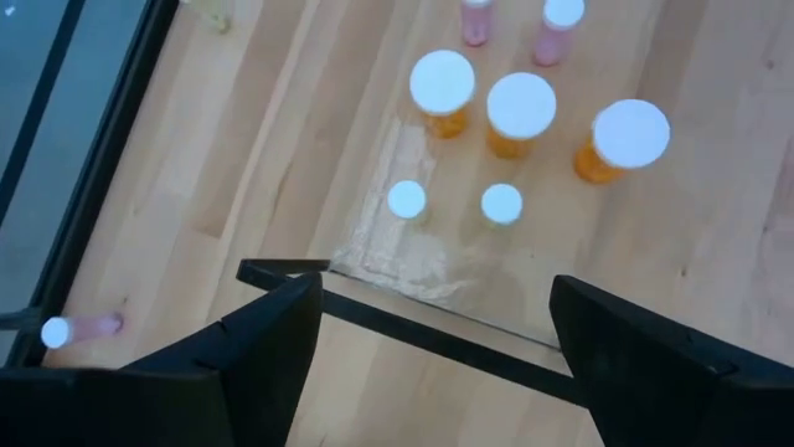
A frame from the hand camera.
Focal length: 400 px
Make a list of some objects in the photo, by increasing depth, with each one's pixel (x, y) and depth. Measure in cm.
- black tape strip: [261, 273], 20.8 cm
- orange pill bottle: [630, 134], 25.7 cm
- small white-capped vial: [501, 204], 26.8 cm
- orange pill bottle: [520, 106], 26.9 cm
- small white-capped vial: [407, 200], 27.8 cm
- orange pill bottle: [442, 83], 27.9 cm
- pink vial: [553, 42], 30.2 cm
- pink vial: [58, 332], 35.3 cm

